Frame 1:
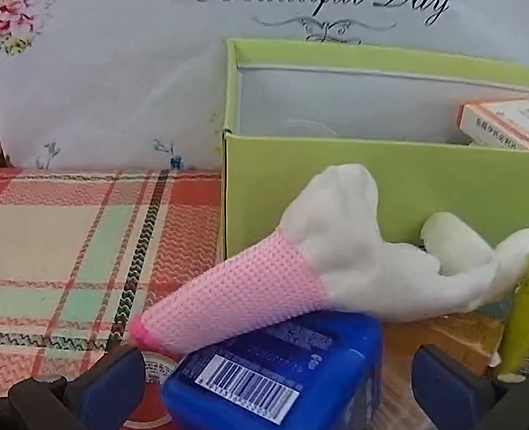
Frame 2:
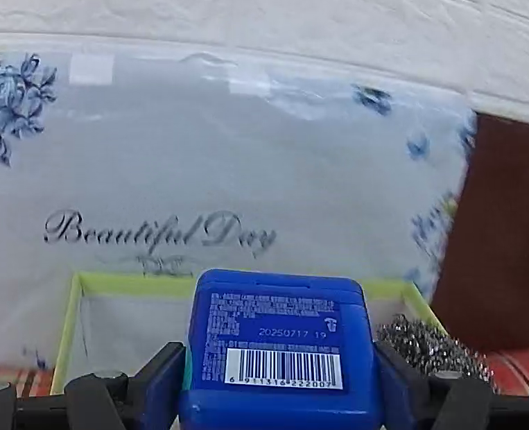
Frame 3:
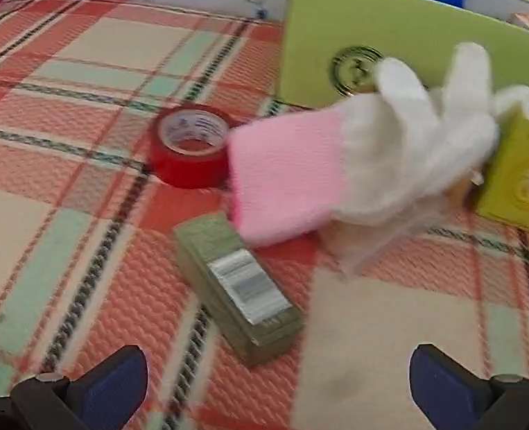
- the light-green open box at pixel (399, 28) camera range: 26 cm.
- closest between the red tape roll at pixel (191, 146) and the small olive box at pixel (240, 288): The small olive box.
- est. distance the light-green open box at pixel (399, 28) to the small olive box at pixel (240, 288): 17 cm.
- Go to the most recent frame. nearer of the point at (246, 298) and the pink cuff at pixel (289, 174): The point at (246, 298).
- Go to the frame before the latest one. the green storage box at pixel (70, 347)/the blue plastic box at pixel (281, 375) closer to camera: The blue plastic box.
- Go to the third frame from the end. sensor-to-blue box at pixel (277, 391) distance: 14 cm.
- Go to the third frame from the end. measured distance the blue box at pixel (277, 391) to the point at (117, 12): 27 cm.
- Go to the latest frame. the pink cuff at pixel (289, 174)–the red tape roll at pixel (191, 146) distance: 5 cm.
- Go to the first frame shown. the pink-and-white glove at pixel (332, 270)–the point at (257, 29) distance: 23 cm.
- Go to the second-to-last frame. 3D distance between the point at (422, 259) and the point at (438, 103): 13 cm.
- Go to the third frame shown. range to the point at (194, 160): 24 cm.
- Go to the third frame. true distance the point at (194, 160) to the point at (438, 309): 13 cm.
